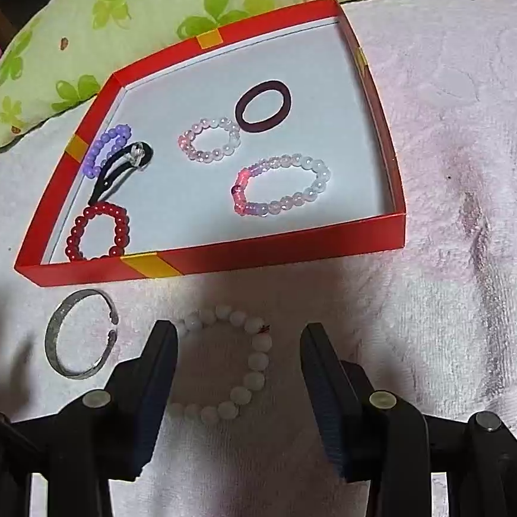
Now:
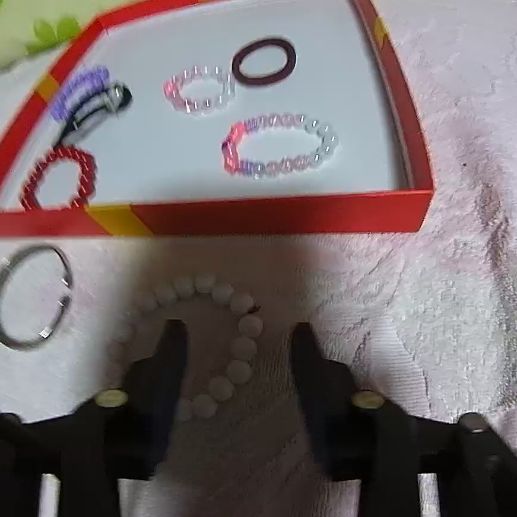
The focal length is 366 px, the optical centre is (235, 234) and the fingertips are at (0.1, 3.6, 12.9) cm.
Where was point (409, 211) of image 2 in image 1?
[392, 231]
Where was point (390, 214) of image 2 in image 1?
[375, 236]
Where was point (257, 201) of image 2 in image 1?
[264, 238]
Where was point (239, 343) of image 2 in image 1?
[254, 358]
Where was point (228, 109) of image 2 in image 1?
[235, 155]
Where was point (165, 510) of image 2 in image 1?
[201, 500]
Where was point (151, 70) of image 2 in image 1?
[166, 125]
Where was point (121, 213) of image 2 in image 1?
[152, 259]
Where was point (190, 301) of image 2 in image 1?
[212, 327]
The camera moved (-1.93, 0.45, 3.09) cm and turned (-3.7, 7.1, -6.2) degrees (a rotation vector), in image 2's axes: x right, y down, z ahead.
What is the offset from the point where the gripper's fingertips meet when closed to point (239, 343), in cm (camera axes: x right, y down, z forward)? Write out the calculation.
Match in image 1: (254, 358)
Lens distortion: small
Without the rotation = (254, 358) rotated by (3.7, -7.1, 6.2) degrees = (197, 331)
Disparity in x = 197 - 239 = -42 px
Pixels from centre = 197 - 235 = -38 px
Depth = (focal length · move right - pixels from centre · move ahead) / disparity = (366 · (-1.93) - (-38) · 3.09) / (-42) = (-706.38 - (-117.42)) / (-42) = -588.96 / (-42) = 14.0 cm
Right of the camera = (x - centre x) · depth / focal length = (239 - 235) · 14.0 / 366 = 0.2 cm
Down from the camera = (y - centre y) · depth / focal length = (343 - 234) · 14.0 / 366 = 4.2 cm
From the fingertips = (right, down, depth) - fingertips = (0.2, 4.2, 14.0) - (0.1, 3.6, 12.9) = (0.1, 0.6, 1.1) cm
Is that point where the fingertips would close? maybe
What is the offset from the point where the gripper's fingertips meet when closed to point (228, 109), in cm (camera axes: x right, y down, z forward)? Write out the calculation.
Match in image 1: (235, 155)
Lens distortion: small
Without the rotation = (235, 155) rotated by (3.7, -7.1, 6.2) degrees = (199, 127)
Disparity in x = 199 - 228 = -29 px
Pixels from centre = 199 - 235 = -36 px
Depth = (focal length · move right - pixels from centre · move ahead) / disparity = (366 · (-1.93) - (-36) · 3.09) / (-29) = (-706.38 - (-111.24)) / (-29) = -595.14 / (-29) = 20.5 cm
Right of the camera ≈ -0.4 cm
Down from the camera ≈ -7.3 cm
From the fingertips = (right, down, depth) - fingertips = (-0.4, -7.3, 20.5) - (0.1, 3.6, 12.9) = (-0.5, -10.9, 7.6) cm
Is that point where the fingertips would close? no
